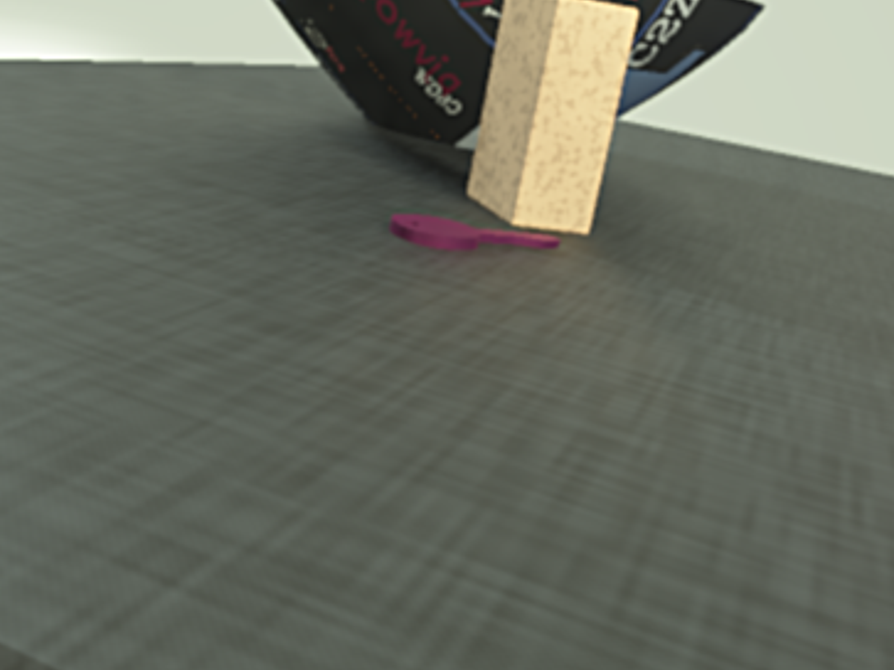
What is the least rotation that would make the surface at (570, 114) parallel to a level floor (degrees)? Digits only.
90
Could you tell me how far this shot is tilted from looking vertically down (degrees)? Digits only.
73
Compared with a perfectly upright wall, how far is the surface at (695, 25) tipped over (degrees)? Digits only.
36
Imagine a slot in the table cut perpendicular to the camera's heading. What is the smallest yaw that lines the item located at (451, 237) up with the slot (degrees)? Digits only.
24
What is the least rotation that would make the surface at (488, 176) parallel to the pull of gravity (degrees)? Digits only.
0
